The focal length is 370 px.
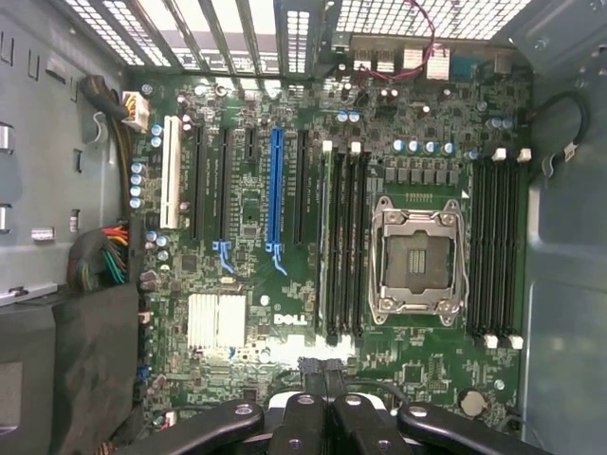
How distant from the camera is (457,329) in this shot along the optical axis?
1.003 feet

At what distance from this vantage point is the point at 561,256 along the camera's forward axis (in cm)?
27.1

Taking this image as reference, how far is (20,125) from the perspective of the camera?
18.7cm

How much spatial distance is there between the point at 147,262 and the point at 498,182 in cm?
29.1

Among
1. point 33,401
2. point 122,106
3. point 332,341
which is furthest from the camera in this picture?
point 332,341

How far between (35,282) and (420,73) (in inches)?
11.41

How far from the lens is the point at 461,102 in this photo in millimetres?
305

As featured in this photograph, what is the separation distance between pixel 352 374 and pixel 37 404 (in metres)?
0.213

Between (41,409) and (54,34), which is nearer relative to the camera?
(41,409)

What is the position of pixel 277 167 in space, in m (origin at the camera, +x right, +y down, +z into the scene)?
(-0.020, -0.051, 0.295)

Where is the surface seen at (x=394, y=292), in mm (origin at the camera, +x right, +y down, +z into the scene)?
(73, 49, 299)

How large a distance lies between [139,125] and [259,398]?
0.769ft

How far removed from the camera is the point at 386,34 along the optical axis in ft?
0.876

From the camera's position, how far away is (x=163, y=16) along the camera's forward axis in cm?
21.8

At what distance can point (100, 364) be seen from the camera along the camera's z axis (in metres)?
0.223

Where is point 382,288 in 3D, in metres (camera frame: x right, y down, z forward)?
(0.064, 0.046, 0.299)

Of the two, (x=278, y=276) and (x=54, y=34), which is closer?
(x=54, y=34)

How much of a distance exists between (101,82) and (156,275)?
14.5 centimetres

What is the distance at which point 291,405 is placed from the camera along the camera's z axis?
97mm

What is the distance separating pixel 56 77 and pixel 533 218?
1.156 feet

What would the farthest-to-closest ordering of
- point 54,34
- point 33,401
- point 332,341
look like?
point 332,341 → point 54,34 → point 33,401

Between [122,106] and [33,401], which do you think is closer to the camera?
[33,401]

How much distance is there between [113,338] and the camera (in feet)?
0.782
